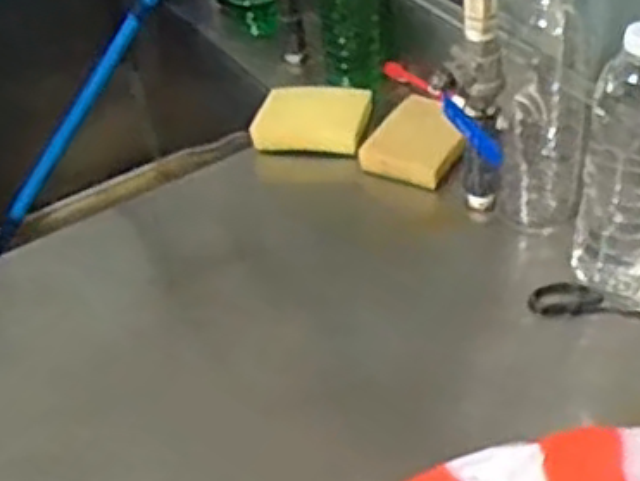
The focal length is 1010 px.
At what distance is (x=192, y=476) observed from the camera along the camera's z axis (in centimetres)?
84.0

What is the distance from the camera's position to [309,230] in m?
0.939

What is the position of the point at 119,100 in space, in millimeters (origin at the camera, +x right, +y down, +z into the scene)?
(-291, -203, 1471)

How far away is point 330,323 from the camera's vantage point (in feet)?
2.983

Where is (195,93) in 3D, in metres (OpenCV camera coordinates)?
(-0.199, -0.235, 1.618)

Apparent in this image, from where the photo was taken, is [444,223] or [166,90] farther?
[166,90]

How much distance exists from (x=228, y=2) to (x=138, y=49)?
0.358m

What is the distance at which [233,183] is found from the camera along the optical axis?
955 millimetres

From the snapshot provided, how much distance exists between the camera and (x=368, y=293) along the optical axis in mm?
910

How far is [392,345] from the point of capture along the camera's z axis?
0.897 metres

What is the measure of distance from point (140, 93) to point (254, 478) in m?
0.814

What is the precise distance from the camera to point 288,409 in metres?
0.880

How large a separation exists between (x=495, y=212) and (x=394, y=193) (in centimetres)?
10.6

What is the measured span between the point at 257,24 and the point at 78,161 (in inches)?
18.41

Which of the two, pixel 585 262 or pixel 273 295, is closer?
pixel 585 262

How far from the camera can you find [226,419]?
0.877 meters

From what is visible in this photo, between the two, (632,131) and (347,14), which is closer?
(632,131)

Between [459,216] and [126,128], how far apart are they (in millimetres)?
797

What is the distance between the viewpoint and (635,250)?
0.758 metres

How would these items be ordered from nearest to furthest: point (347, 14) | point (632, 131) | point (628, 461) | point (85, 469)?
point (628, 461)
point (632, 131)
point (85, 469)
point (347, 14)

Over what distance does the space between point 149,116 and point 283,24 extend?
56.7 centimetres

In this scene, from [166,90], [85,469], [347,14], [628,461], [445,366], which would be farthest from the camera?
[166,90]

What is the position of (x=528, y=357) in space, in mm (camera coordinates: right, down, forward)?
(174, 97, 847)
